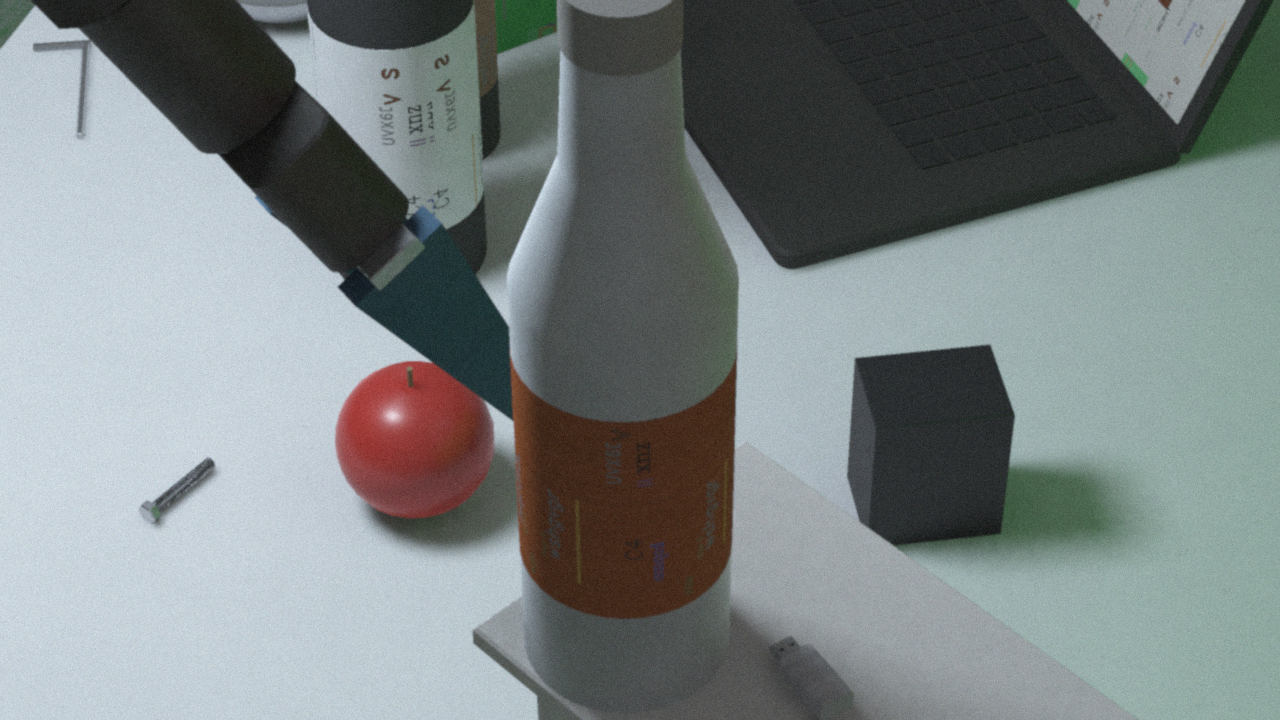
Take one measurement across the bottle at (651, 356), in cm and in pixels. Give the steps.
Real span ≈ 5.9 cm
Opposite edges: (510, 356), (736, 356)
Apparent span = 736 - 510 = 226 px
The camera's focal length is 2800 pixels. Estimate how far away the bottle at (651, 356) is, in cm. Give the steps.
Depth = focal length · real span / apparent span = 2800 · 5.9 / 226 = 73.1 cm
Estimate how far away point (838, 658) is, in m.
0.810
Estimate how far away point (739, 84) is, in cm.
146.2
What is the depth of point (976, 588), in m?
1.216
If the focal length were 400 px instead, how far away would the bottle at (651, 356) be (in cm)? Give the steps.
Depth = focal length · real span / apparent span = 400 · 5.9 / 226 = 10.4 cm
